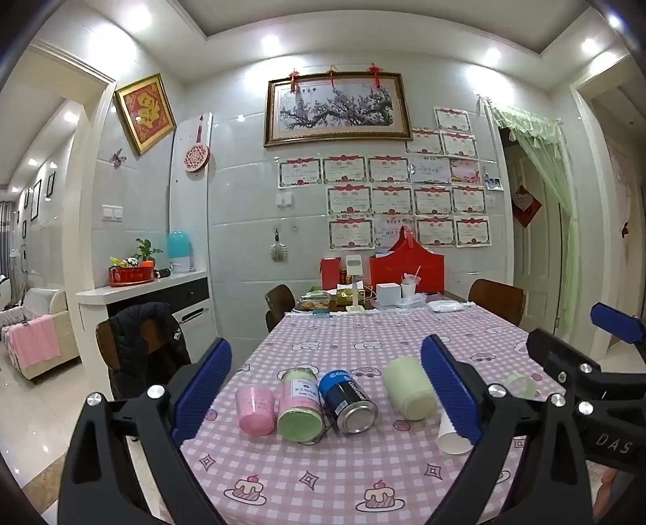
Camera distance of the pink cup seen at 255,410? No need to be exact. Reply in plain English.
The pink cup seen at 255,410 sits about 0.3 m away.
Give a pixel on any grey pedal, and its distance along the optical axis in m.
I can't tell, because I don't see any grey pedal.
